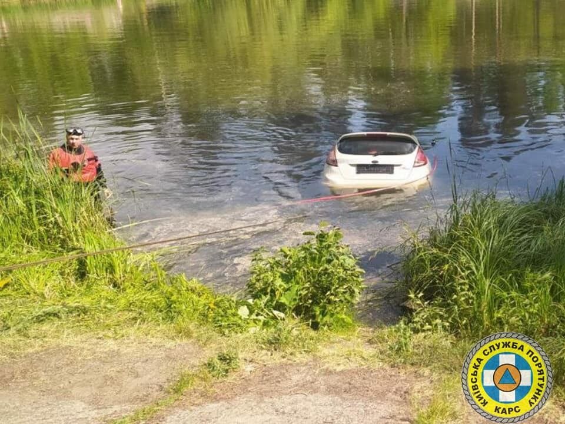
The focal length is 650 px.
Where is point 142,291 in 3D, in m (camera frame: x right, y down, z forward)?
(-1.72, 0.97, 7.95)

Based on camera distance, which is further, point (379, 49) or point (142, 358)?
point (379, 49)

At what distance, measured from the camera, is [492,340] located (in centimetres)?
516

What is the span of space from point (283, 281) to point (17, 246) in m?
3.77

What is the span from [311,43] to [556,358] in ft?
119

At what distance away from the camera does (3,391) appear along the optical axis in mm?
5715

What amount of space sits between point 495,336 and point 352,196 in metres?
7.95

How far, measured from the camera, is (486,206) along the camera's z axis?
26.3ft

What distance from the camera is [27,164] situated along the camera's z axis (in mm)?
9086

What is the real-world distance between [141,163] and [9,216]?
28.7ft

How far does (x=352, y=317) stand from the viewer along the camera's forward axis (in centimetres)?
755

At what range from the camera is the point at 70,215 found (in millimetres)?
8711

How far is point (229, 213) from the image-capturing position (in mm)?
13227

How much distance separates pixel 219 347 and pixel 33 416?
188 cm

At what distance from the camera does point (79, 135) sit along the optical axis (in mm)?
10789

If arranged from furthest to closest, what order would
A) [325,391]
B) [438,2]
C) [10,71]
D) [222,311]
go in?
[438,2] > [10,71] > [222,311] > [325,391]

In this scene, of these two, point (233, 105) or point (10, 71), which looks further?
point (10, 71)

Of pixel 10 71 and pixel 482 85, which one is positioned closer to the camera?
pixel 482 85

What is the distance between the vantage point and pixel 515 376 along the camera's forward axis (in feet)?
16.1

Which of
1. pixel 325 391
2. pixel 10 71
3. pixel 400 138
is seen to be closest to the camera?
pixel 325 391

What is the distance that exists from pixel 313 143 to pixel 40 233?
36.7ft

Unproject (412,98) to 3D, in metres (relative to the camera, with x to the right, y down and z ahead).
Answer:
(4.95, -4.32, 24.58)

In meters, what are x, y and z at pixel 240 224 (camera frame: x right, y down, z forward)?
(-0.81, 0.24, 12.46)
